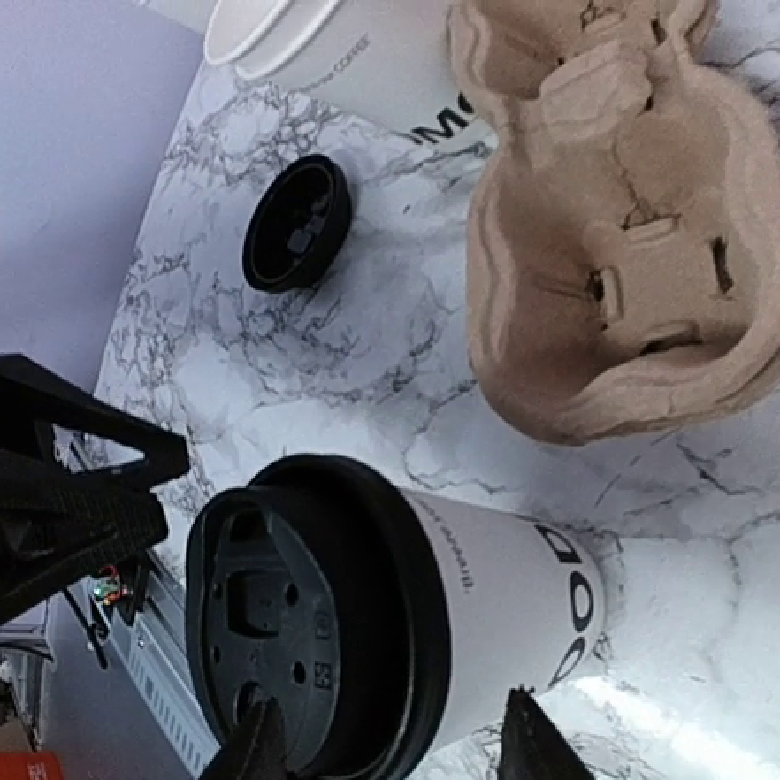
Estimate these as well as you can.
[INFO] jaws-to-lidless white cup at x=370, y=57 translation: left: 0.6 centimeters / up: 12.3 centimeters / forward: 19.1 centimeters
[INFO] jaw tip to the black lid at x=303, y=216 distance: 33.2 centimeters
